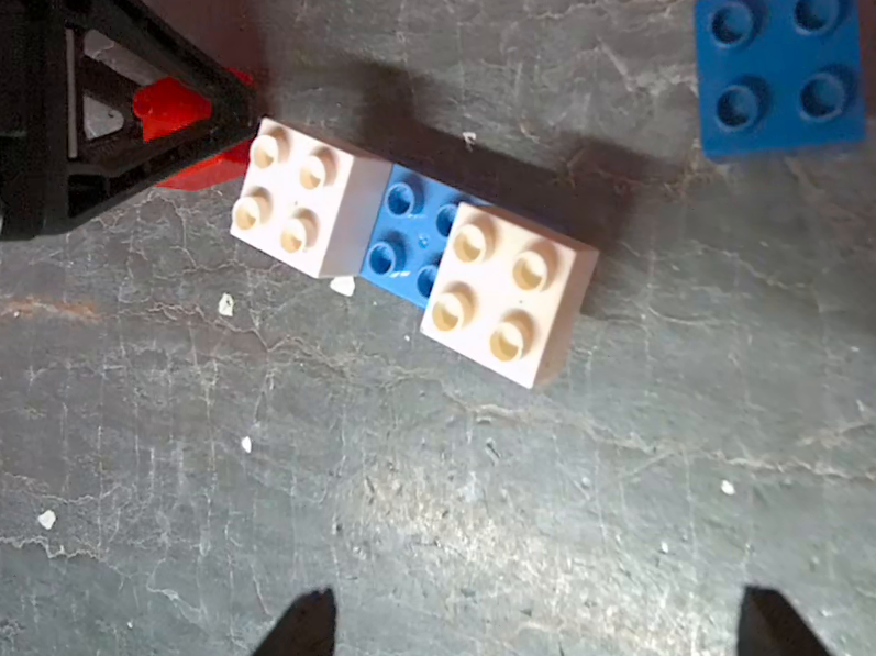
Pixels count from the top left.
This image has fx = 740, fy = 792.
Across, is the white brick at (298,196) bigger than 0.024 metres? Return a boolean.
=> true
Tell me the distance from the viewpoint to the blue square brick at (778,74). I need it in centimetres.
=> The blue square brick at (778,74) sits about 15.0 centimetres away.
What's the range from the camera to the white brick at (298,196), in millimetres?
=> 194 millimetres or so.
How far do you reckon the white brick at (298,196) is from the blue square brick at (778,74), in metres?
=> ~0.121 metres
